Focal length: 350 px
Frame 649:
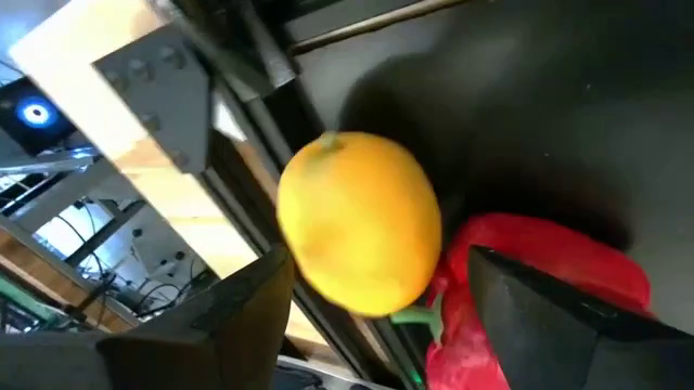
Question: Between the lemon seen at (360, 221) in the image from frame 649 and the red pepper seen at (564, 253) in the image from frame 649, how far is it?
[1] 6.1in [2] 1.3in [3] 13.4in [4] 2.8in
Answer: [4] 2.8in

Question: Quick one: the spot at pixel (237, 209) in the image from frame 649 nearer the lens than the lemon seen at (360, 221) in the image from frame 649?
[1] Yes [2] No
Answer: [2] No

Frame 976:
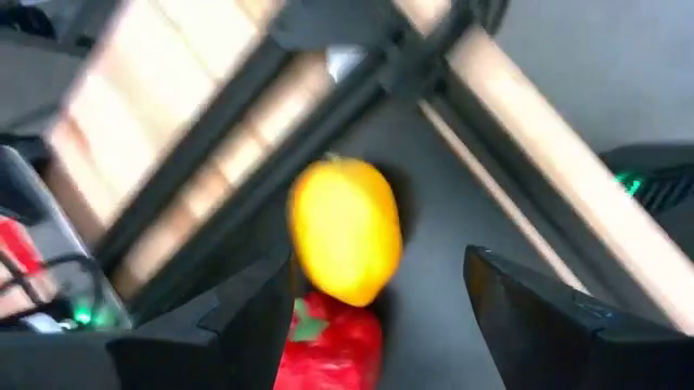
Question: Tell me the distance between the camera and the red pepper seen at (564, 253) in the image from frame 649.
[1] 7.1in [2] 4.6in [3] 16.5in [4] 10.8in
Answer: [2] 4.6in

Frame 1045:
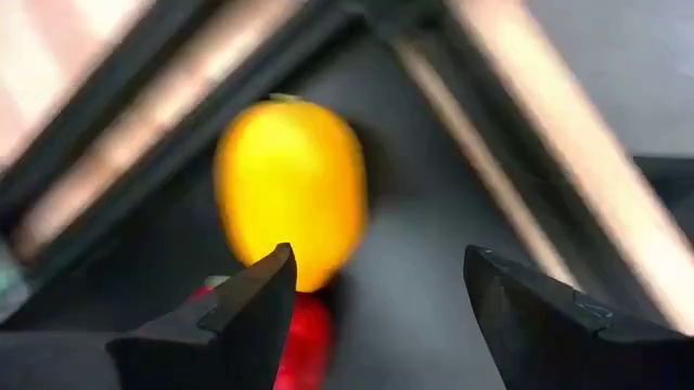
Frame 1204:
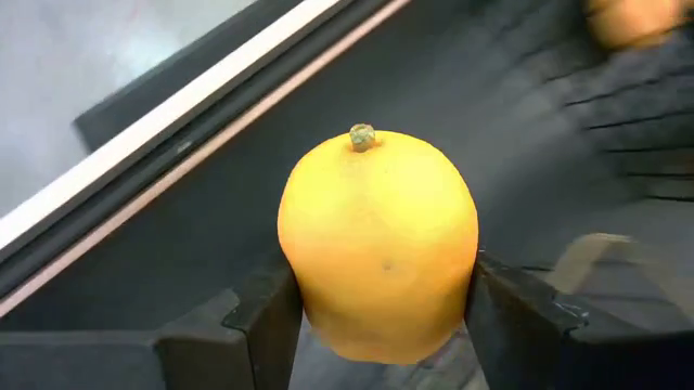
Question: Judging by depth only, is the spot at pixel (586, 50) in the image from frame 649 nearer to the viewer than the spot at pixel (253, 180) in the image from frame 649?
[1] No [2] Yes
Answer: [2] Yes

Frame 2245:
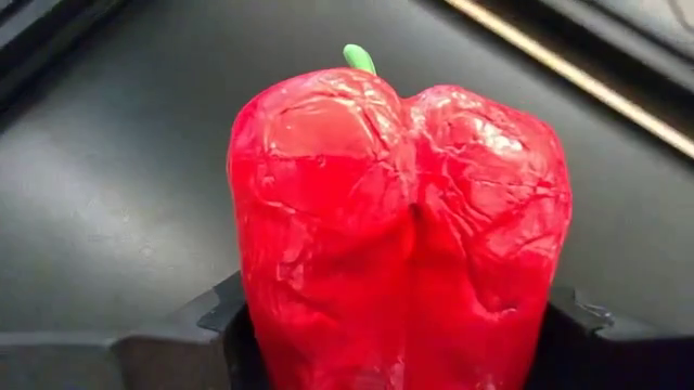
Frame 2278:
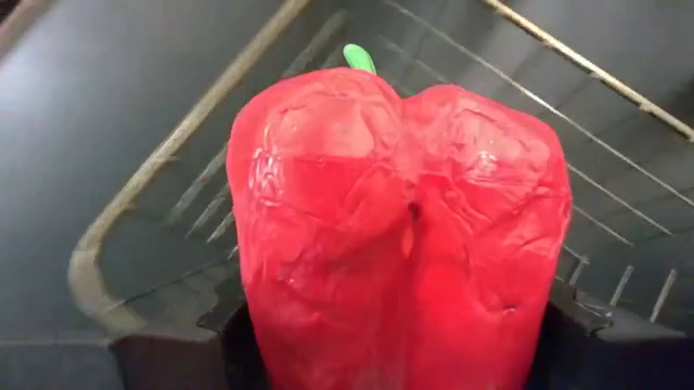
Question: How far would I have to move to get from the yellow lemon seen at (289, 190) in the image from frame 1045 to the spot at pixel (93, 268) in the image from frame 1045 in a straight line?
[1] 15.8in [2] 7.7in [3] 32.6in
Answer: [2] 7.7in

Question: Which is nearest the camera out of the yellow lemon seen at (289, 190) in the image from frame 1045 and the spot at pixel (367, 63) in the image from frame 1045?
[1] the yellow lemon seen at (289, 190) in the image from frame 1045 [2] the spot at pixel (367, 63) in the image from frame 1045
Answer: [1] the yellow lemon seen at (289, 190) in the image from frame 1045

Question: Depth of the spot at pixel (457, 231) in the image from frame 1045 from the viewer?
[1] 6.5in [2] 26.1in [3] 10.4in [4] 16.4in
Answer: [1] 6.5in

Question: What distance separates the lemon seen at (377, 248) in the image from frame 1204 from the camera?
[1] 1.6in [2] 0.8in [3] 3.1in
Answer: [3] 3.1in

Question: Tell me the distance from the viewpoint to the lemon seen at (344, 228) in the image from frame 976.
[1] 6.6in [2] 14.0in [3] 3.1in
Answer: [1] 6.6in

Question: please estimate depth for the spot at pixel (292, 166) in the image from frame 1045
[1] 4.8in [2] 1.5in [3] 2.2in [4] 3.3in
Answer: [1] 4.8in

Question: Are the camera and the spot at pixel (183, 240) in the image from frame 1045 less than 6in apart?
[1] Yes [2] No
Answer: [2] No

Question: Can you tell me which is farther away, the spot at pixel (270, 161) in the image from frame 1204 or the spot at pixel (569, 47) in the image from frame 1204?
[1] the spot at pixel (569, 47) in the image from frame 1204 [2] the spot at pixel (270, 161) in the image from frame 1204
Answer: [1] the spot at pixel (569, 47) in the image from frame 1204

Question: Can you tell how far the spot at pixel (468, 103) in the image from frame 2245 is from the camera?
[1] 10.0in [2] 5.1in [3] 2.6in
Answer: [3] 2.6in

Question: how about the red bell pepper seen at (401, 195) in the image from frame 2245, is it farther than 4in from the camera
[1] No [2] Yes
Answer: [1] No

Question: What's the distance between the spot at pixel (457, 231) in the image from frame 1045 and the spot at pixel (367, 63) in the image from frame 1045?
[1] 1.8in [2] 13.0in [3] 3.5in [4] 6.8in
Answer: [3] 3.5in

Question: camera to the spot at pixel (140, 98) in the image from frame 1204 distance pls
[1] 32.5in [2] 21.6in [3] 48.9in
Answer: [2] 21.6in

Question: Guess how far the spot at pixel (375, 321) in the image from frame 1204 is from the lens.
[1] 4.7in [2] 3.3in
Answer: [2] 3.3in

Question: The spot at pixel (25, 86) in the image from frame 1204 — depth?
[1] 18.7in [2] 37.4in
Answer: [2] 37.4in

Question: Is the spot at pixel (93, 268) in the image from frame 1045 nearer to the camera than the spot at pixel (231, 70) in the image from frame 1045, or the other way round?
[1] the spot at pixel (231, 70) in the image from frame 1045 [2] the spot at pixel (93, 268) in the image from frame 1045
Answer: [1] the spot at pixel (231, 70) in the image from frame 1045

